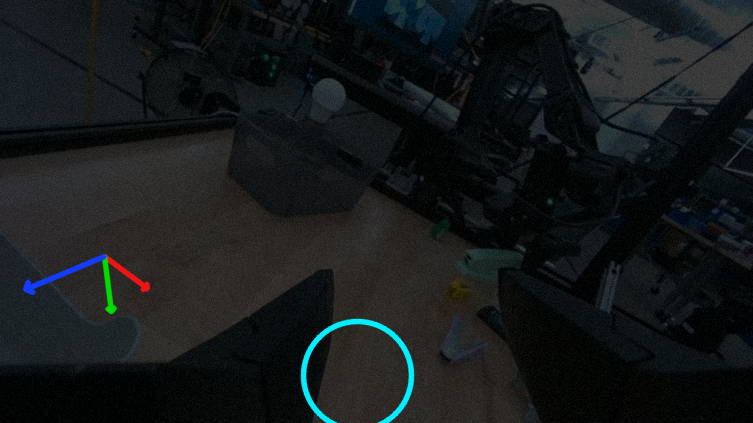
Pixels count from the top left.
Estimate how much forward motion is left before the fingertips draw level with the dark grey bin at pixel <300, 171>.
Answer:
35.0 centimetres
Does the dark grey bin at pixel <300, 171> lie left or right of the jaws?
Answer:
left
